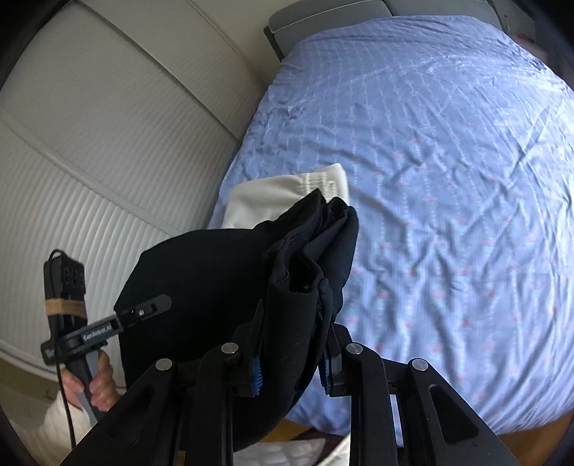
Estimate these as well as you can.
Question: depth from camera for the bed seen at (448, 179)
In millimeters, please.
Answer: About 349mm

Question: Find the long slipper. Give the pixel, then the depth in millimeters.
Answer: Not in view

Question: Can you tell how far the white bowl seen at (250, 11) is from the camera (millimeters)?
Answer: Not in frame

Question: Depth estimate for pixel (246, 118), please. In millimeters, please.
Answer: About 1528mm

